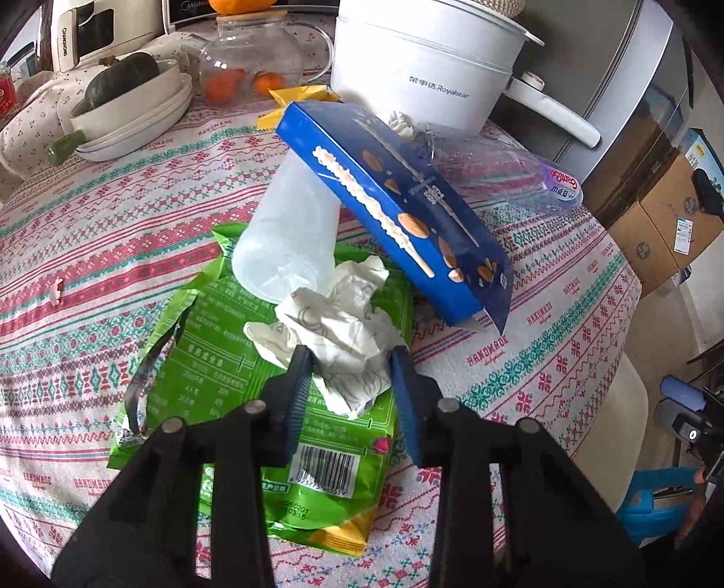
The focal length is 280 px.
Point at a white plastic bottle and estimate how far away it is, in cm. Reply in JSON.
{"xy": [285, 252], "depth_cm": 11.7}
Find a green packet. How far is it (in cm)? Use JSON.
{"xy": [320, 501], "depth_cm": 10.0}
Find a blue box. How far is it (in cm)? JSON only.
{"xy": [421, 221], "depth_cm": 13.7}
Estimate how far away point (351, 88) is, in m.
0.254
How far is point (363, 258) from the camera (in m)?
0.175
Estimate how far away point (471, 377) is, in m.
0.160
